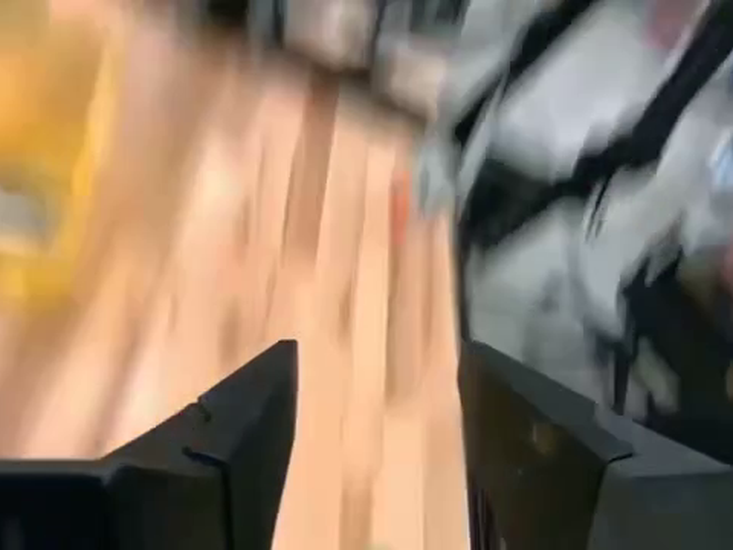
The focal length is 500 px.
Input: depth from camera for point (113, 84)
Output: 19.2 in
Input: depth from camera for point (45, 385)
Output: 12.9 in
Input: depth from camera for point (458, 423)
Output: 19.9 in
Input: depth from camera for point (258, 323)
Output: 17.4 in
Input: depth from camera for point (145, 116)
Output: 19.2 in
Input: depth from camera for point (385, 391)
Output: 18.8 in
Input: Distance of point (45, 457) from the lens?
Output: 12.1 in
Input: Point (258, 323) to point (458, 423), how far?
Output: 9.0 in
